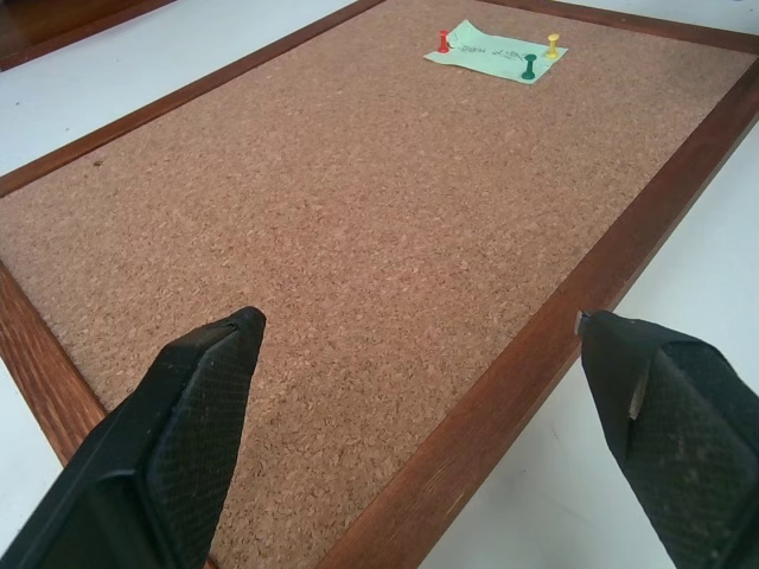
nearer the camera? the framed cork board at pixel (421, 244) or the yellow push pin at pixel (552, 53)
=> The framed cork board
